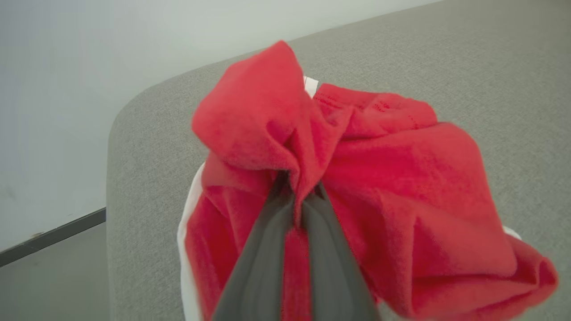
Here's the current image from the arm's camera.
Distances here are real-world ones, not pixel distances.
**Question:** Quick check: how far is pixel <117, 180> from pixel <175, 108>? Answer in a sentence.
**Answer:** The distance is about 70 millimeters.

**Question:** Range to pixel <177, 30>? Tell me briefly.
**Answer:** Depth: 325 millimeters.

**Question:** How far is pixel <89, 114> from me, looking through this camera? Tell me briefly.
**Answer:** Roughly 367 millimeters from the viewpoint.

**Question:** What's the camera depth reading for pixel <86, 236>? Answer in a sentence.
**Answer:** Pixel <86, 236> sits about 533 millimeters away.

